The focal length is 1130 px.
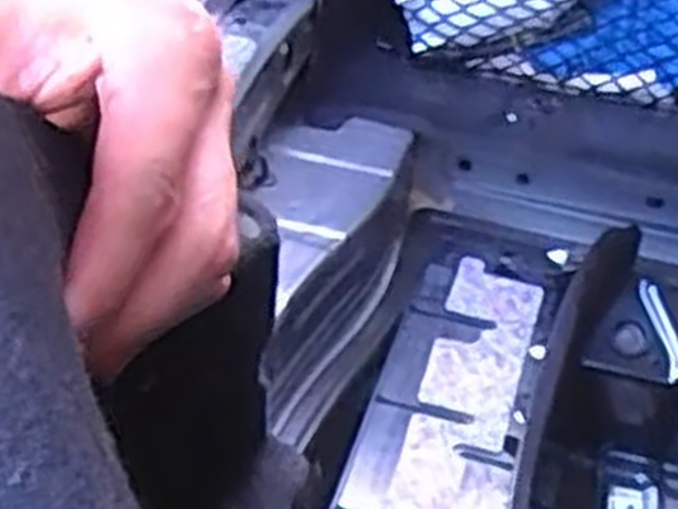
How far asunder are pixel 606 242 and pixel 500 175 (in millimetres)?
121

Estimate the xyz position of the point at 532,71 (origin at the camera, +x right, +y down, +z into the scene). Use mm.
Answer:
(189, -179, 1105)

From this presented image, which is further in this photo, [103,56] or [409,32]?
[409,32]

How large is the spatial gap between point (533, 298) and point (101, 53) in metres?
0.79

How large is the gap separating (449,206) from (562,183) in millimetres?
114

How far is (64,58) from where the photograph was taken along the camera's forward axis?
293 millimetres

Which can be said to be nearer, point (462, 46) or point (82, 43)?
point (82, 43)

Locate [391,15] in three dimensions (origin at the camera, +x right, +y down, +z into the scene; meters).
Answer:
(0.052, -0.233, 1.096)

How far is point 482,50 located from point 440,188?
0.14m

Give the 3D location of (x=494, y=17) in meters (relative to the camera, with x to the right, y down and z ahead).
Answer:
(0.147, -0.225, 1.068)

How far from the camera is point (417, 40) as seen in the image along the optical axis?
1.10m

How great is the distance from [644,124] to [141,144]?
90.8cm

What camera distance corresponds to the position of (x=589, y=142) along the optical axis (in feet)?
3.64

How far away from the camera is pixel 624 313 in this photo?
3.566 feet

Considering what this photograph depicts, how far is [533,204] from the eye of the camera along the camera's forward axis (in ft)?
3.69

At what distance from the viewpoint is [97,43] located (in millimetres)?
287

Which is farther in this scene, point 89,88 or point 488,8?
point 488,8

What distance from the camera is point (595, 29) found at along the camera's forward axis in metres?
1.08

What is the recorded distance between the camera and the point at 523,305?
1.04 metres

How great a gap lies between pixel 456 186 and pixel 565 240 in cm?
11.9

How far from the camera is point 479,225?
44.60 inches
